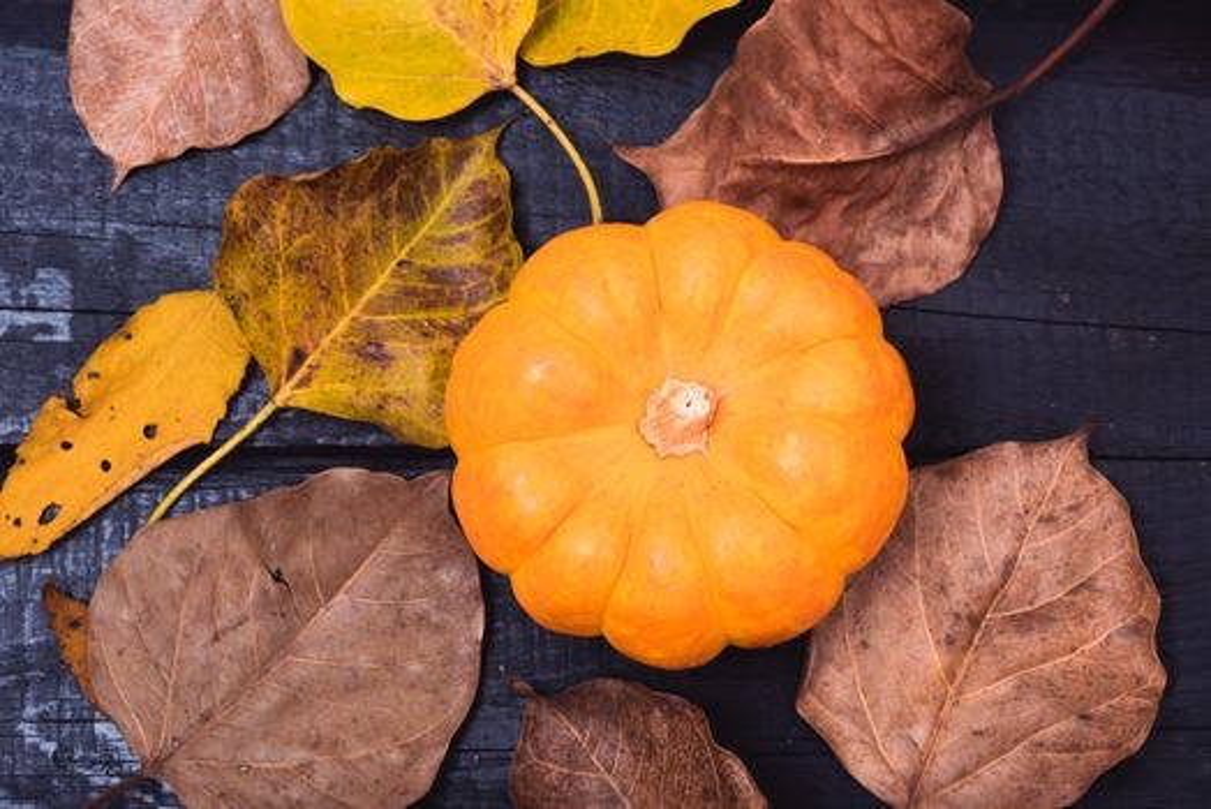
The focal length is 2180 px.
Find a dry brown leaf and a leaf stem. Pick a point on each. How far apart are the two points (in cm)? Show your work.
Dry brown leaf: at (70, 634), depth ≈ 47.4 cm
Leaf stem: at (567, 149), depth ≈ 48.9 cm
Difference in the image plane ≈ 15.2 cm
Depth difference = 48.9 - 47.4 = 1.5 cm
Straight-line distance = sqrt(difference in the image plane^2 + depth difference^2) = sqrt(15.2^2 + 1.5^2) = 15.3 cm
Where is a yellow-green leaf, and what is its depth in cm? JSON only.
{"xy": [370, 278], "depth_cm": 47.5}
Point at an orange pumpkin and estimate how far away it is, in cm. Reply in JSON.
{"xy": [678, 433], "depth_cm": 44.1}
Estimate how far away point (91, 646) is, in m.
0.46
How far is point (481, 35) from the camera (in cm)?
48.0
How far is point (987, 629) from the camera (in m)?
0.48
